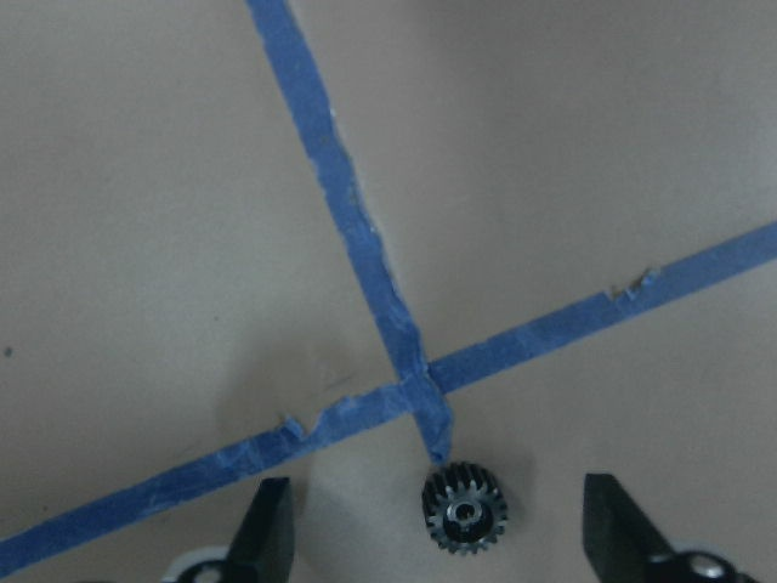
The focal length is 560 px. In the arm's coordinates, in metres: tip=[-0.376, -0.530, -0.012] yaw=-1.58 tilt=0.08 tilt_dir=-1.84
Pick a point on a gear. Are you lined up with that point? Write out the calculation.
Gear: at (465, 509)
Spot straight below the gripper: (435, 495)
Error right in the picture ~ 0.006 m
Error up in the picture ~ 0.002 m
Picture right, in the arm's axes = (cos(yaw), sin(yaw)) = (cos(-1.58), sin(-1.58)) = (-0.009, -1.000)
Picture up, in the arm's axes = (-sin(yaw), cos(yaw)) = (1.000, -0.009)
Move = error right * picture right + error up * picture up = 0.006 * (-0.009, -1.000) + 0.002 * (1.000, -0.009) = (0.002, -0.006) m
New position = tip + move = (-0.376, -0.530) + (0.002, -0.006) = (-0.374, -0.536) m
Distance to move = sqrt(0.002**2 + (-0.006)**2) = 0.006 m
Lined up (within 0.02 m)? 0.006 < 0.02, so yes
